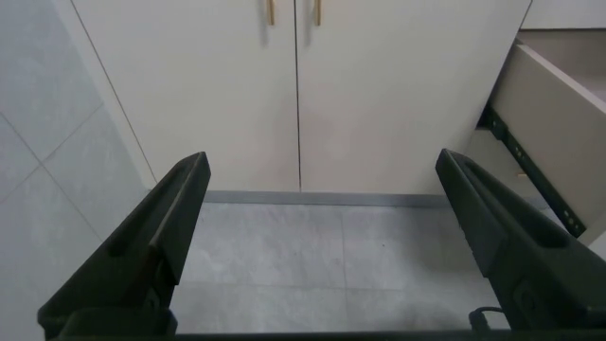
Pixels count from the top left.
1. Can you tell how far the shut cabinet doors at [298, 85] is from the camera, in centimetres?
about 66.4 centimetres
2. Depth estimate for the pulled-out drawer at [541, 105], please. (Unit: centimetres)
about 54.1 centimetres
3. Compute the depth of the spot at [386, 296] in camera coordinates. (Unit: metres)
about 0.794 metres
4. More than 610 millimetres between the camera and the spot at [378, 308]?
yes
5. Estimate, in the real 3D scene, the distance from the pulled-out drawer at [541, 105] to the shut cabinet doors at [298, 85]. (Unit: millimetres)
about 453 millimetres
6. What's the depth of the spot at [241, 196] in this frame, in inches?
about 39.5 inches
